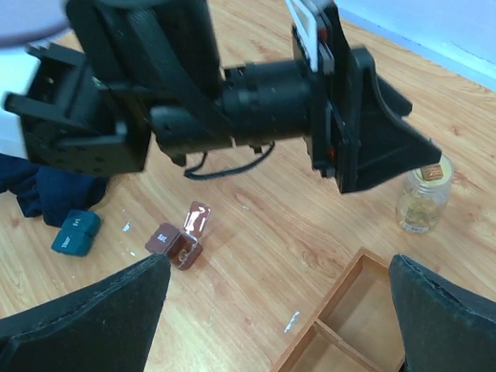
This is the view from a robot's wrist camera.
Question: With respect to the gripper, is the bottle located on the left or on the right?
Answer: Right

Question: Compute the distance between the fingertips and the dark blue cloth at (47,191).
Answer: Roughly 0.443 metres

Question: How far forward, along the gripper's axis, is the bottle from the tips of the jaws?
Answer: Roughly 0.168 metres

